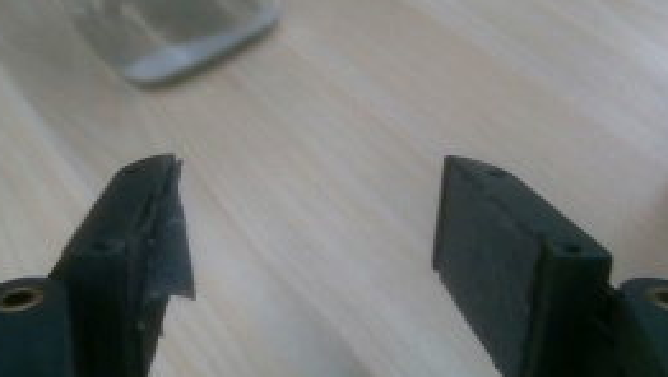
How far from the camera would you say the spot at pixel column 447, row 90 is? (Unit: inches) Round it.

8 inches

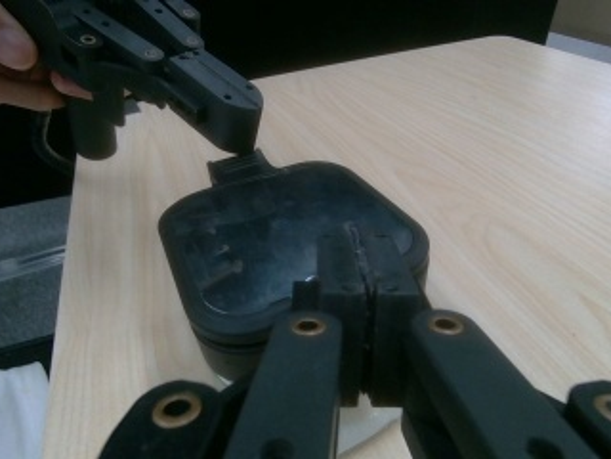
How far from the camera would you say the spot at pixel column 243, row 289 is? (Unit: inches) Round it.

4 inches

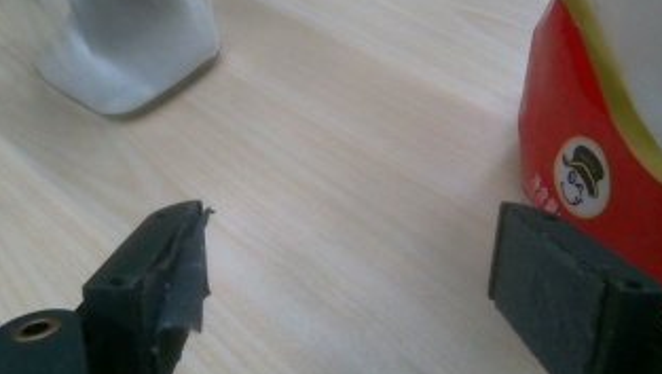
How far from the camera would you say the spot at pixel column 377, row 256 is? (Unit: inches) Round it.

6 inches

